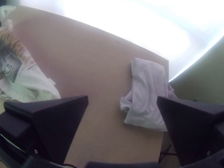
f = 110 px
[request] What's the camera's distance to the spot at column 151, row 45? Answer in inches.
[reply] 29.7 inches
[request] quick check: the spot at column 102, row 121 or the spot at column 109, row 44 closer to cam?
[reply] the spot at column 102, row 121
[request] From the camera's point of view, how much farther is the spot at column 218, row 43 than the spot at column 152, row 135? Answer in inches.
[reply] 3.7 inches
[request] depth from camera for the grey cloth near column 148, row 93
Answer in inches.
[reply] 15.7 inches
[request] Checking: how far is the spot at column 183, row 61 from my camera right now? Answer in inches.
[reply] 30.3 inches
